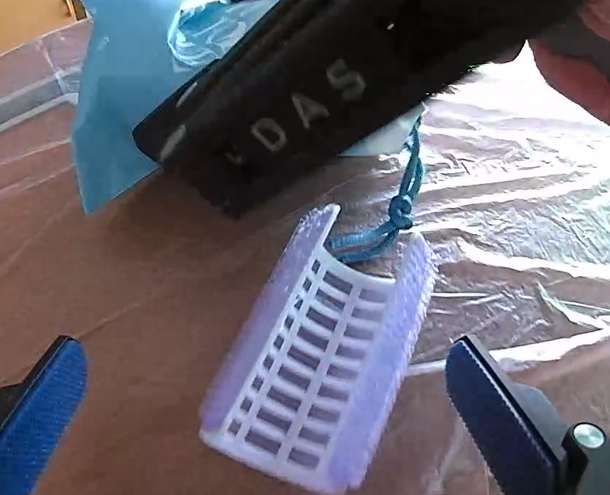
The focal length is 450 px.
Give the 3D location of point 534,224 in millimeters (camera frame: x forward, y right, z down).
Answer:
(170, 96, -8)

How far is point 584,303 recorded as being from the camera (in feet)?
0.498

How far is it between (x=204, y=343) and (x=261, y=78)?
8.8 cm

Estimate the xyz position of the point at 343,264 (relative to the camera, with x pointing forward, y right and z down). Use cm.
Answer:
(14.9, 1.3, 0.6)

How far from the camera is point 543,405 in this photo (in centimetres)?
8.0

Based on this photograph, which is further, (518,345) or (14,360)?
(518,345)

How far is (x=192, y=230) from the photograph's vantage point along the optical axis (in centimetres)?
15.3

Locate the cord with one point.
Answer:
(403, 200)

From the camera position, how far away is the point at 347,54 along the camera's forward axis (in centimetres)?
6.4

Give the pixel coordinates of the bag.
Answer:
(131, 69)

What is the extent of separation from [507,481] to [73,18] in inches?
63.22

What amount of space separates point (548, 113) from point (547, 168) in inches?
1.89

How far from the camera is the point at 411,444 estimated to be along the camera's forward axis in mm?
122

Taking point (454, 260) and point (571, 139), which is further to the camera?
point (571, 139)

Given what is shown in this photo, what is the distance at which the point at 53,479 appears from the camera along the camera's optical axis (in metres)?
0.103

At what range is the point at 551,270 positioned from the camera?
15.9 cm

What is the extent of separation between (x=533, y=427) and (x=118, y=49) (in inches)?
5.76

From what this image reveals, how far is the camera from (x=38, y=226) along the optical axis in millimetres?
147

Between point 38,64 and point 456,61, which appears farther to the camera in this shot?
point 38,64

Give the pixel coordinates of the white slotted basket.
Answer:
[327, 367]
